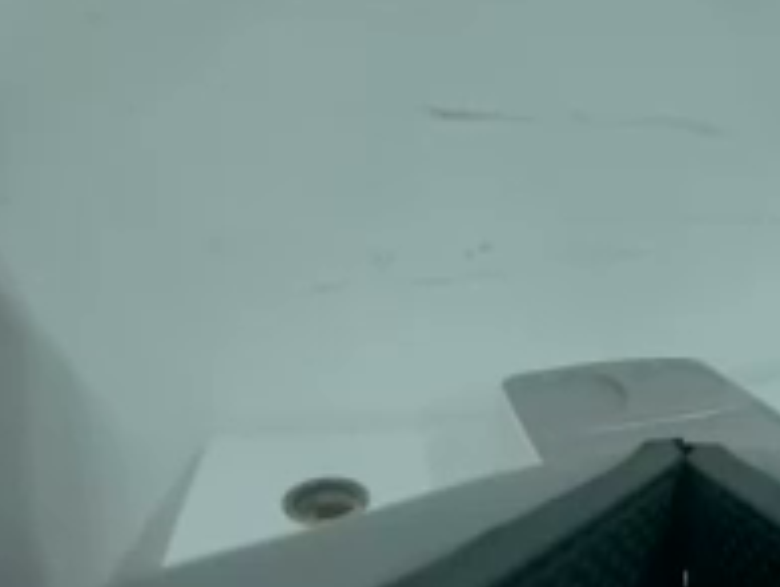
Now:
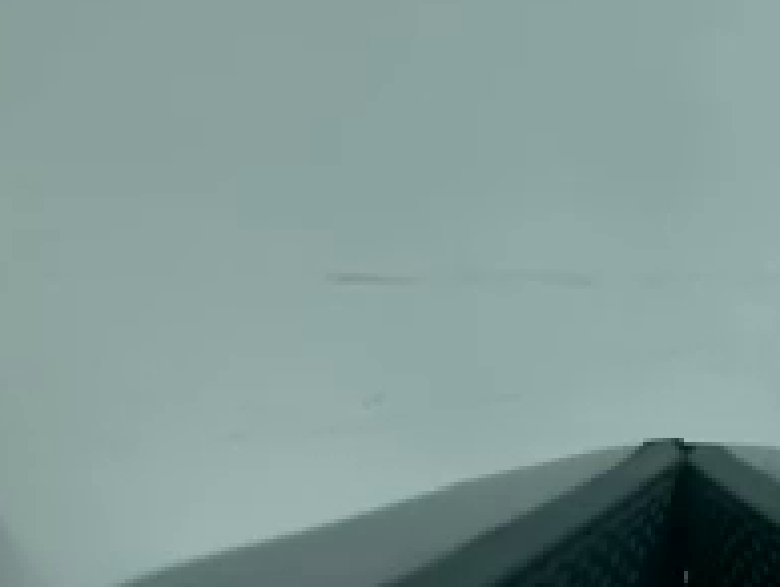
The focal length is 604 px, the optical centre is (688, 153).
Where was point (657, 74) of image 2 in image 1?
out of view
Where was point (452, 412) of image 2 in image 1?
[565, 266]
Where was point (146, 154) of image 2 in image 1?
out of view
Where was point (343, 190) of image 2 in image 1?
[449, 17]
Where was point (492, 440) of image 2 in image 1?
[608, 300]
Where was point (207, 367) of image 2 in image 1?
[297, 209]
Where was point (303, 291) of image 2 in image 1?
[404, 127]
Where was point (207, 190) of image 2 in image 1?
[297, 16]
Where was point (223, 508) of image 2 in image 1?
[312, 363]
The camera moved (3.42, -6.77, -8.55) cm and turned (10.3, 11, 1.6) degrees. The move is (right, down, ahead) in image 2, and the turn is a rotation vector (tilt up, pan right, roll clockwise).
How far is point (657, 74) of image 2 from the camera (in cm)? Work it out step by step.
Match in image 1: out of view, so can't triangulate
Estimated depth ≈ 90.0 cm
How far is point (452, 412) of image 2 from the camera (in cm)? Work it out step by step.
Match in image 1: (565, 266)
Lens distortion: too large to triangulate
Estimated depth ≈ 64.0 cm
